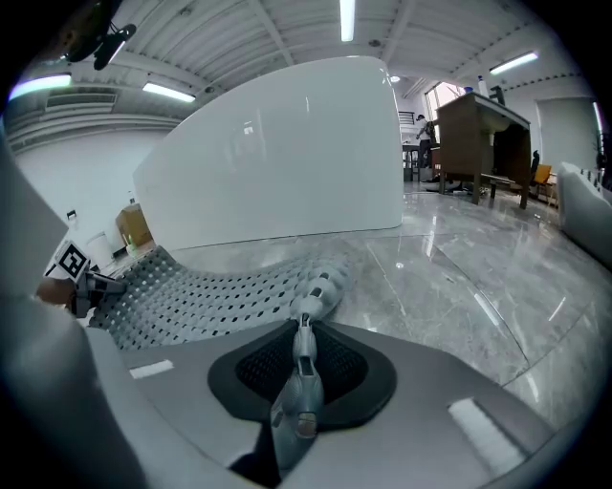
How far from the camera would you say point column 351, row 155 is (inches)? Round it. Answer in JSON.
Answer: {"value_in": 14}
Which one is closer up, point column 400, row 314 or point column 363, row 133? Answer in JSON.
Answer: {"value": "point column 400, row 314"}
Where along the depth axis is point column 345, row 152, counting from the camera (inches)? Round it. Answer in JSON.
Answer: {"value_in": 14}
